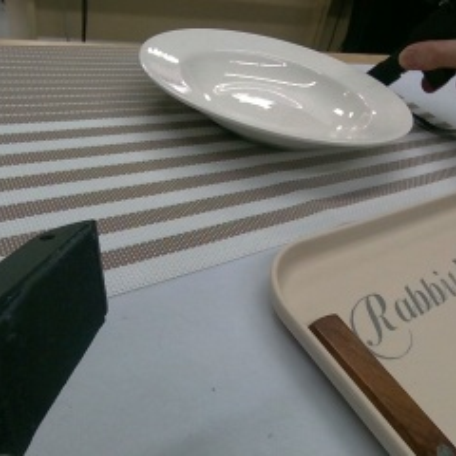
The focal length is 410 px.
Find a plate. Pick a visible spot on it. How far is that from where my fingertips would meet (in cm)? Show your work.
Where the fingertips would meet: at (298, 235), depth ≈ 11.2 cm
Plate: at (284, 94), depth ≈ 37.5 cm
Forward = object depth - fingertip depth = 37.5 - 11.2 = 26.3 cm
Right of the fingertips ≈ 1.0 cm
Down from the fingertips ≈ -12.4 cm
Total distance = √(forward² + right² + down²) = √(26.3² + 1.0² + (-12.4)²) = 29.1 cm
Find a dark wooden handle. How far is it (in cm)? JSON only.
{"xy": [405, 417], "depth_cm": 13.9}
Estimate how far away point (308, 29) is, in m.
1.943
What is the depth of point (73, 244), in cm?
7.7
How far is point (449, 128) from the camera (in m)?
0.433
